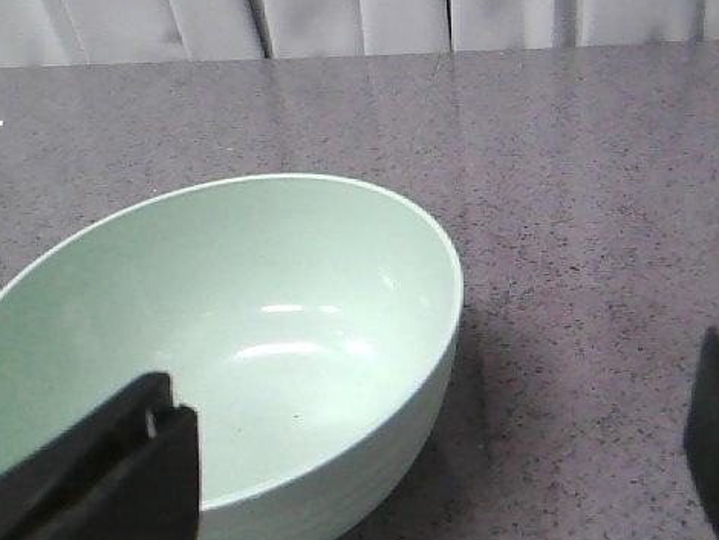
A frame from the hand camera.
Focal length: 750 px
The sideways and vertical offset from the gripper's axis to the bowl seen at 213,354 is 11.2cm to the left and 13.4cm down.
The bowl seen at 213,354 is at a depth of 39.0cm.
